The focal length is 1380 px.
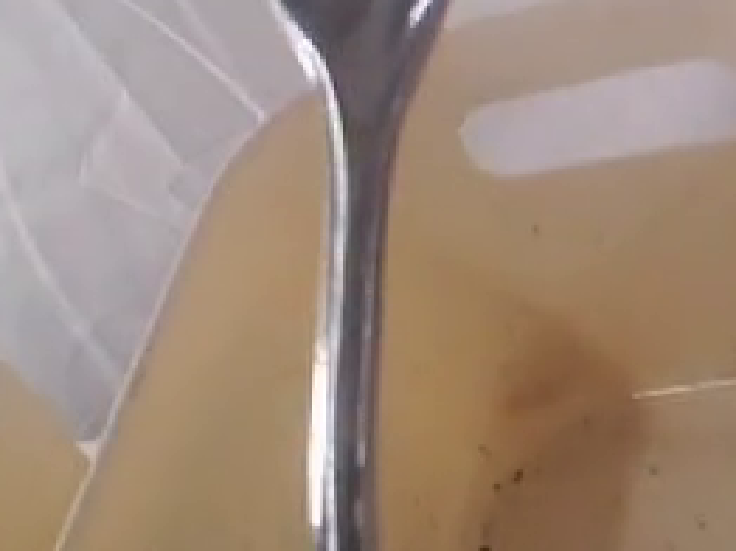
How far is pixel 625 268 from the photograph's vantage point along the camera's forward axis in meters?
0.426

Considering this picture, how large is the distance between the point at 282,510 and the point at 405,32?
24.6 centimetres

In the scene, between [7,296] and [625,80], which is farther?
[7,296]

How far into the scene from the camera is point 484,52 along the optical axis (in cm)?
36.6

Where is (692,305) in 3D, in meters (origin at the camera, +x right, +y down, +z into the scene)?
(0.099, 0.009, 0.430)

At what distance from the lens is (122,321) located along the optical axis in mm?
633

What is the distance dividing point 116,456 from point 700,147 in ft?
0.595

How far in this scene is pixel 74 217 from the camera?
22.94 inches

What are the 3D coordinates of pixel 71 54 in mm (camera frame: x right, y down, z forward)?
(-108, -80, 509)

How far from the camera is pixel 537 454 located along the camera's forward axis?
1.493 ft

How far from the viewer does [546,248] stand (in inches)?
16.75

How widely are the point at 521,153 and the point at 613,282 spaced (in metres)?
0.055

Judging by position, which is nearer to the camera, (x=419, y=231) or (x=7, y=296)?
(x=419, y=231)

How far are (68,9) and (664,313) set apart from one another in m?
0.231

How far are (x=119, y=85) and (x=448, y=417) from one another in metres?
0.182

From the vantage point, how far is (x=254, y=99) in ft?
1.677

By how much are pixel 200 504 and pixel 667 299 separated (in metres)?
0.174

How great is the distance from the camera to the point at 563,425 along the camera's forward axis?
45.8 cm

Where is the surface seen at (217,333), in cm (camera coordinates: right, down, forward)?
(-3.7, 1.4, 34.3)

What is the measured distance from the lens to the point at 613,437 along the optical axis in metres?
0.446
